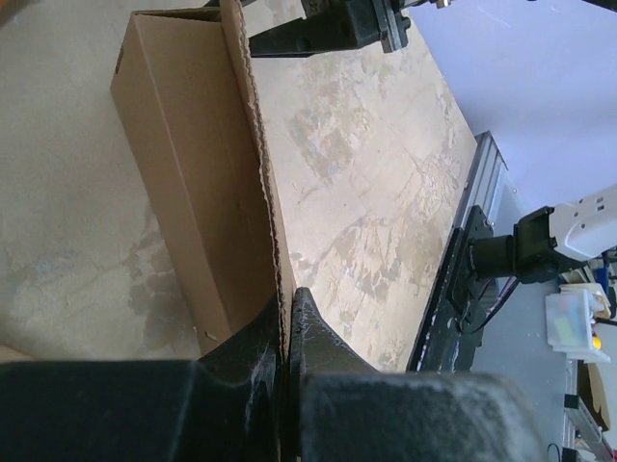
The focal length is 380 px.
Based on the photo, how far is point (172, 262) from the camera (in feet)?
0.880

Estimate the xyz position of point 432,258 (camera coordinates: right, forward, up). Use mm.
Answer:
(167, 527, -34)

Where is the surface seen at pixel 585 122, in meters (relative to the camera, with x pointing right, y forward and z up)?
(0.483, 0.657, 0.198)

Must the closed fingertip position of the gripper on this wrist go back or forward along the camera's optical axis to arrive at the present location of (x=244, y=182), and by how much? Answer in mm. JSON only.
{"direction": "forward", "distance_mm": 52}

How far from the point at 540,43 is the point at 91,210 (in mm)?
688

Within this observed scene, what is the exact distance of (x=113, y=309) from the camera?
23.8 cm

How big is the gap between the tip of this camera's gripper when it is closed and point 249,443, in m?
0.093

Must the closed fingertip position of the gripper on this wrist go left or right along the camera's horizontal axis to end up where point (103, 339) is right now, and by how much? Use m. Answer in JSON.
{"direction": "left", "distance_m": 0.123}

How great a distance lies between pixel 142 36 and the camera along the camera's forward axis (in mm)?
169

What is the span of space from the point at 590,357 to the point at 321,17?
90.8 centimetres

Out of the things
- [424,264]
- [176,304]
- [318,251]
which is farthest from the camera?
[424,264]

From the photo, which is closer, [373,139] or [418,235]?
[373,139]

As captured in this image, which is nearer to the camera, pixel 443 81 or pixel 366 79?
pixel 366 79

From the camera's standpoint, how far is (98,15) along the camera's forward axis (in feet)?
0.857

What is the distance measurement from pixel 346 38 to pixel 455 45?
56.3 centimetres

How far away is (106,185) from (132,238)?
3.9 centimetres

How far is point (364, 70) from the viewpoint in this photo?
0.483 metres

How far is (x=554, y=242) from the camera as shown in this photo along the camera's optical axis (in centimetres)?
46.3

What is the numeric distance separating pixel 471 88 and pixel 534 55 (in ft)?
0.356

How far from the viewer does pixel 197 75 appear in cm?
18.1

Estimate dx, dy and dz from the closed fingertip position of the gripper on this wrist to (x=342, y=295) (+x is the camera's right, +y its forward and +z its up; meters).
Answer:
(0.038, 0.239, -0.039)

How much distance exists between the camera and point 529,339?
0.711 m

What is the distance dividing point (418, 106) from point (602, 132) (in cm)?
36.1

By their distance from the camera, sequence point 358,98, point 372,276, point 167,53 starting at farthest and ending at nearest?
point 358,98
point 372,276
point 167,53

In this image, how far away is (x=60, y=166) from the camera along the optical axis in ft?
0.757

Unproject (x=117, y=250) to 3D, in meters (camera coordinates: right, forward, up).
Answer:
(-0.129, 0.246, -0.011)

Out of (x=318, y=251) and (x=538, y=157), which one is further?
(x=538, y=157)
